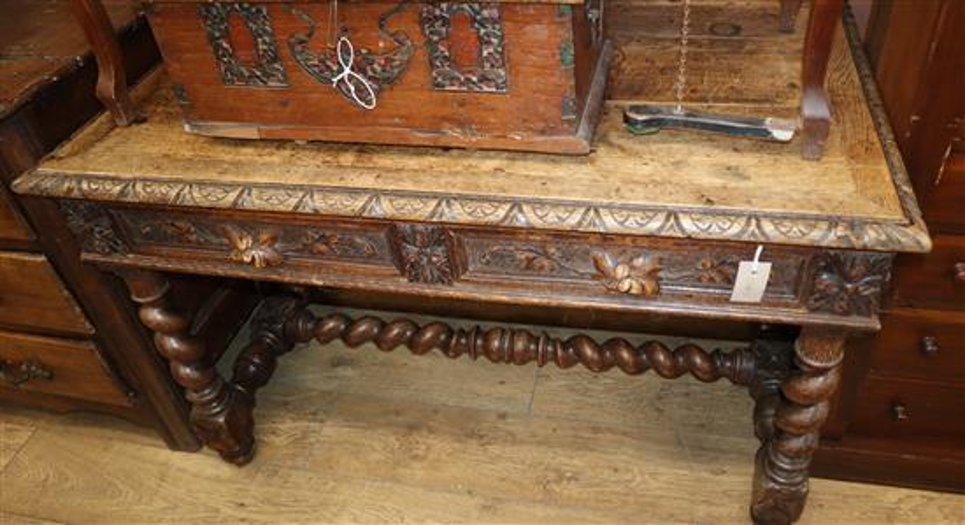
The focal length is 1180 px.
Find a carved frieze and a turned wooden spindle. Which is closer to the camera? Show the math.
Carved frieze: pixel (485, 215), depth ~ 162.5 cm
Turned wooden spindle: pixel (528, 346), depth ~ 221.3 cm
Comparison: 162.5 < 221.3
Closer: carved frieze
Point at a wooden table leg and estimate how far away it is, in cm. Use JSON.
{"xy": [195, 371], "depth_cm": 214.6}
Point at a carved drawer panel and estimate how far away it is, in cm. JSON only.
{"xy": [483, 264], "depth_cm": 172.8}
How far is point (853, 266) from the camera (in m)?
1.586
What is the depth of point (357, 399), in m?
2.482
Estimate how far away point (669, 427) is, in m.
2.336
